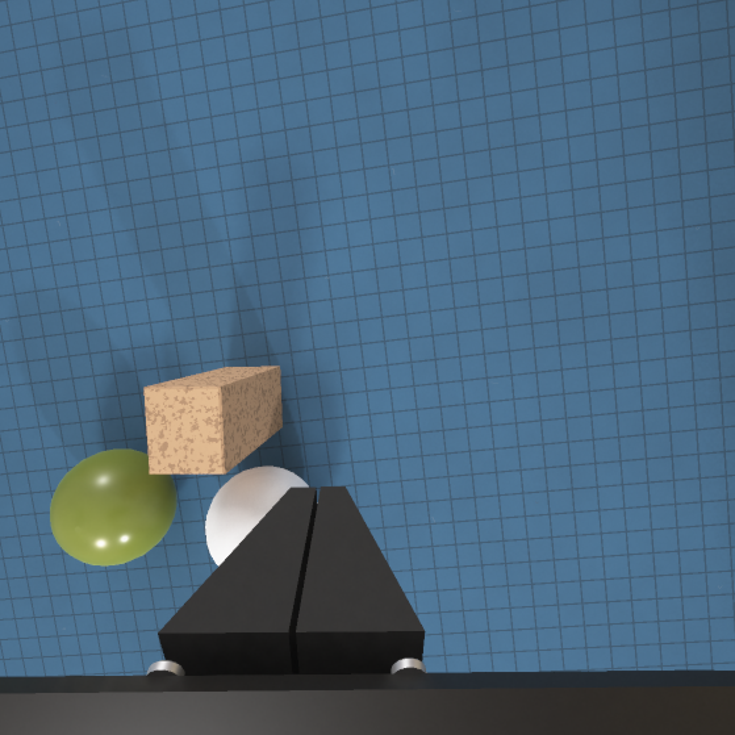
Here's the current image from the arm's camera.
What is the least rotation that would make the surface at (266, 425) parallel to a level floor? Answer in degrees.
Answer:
90°
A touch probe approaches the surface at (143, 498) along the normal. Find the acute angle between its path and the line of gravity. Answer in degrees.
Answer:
62°
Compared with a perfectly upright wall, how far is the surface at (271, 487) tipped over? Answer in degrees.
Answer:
26°
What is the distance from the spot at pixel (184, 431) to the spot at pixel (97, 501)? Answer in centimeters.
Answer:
7.5 centimeters
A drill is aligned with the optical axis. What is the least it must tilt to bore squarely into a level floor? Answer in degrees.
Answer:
7°
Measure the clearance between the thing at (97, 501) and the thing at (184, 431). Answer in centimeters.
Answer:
3.2 centimeters
